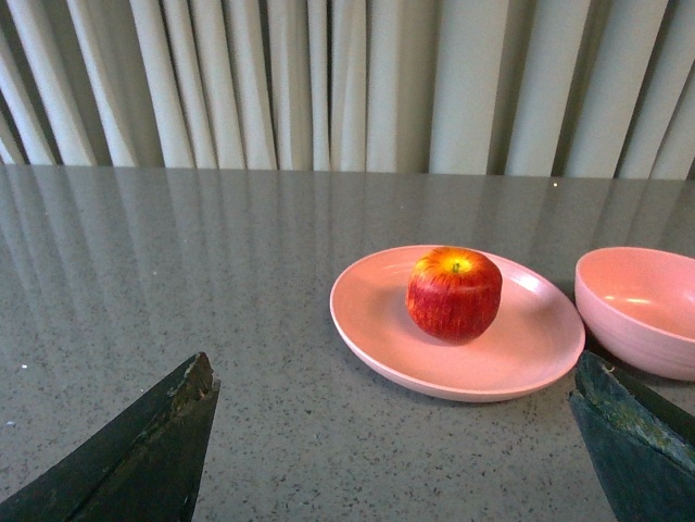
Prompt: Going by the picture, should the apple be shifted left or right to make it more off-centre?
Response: Right

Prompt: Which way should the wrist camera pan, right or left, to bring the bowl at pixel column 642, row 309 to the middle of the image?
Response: Right

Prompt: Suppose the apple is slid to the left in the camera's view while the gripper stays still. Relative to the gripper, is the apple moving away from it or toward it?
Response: Toward it

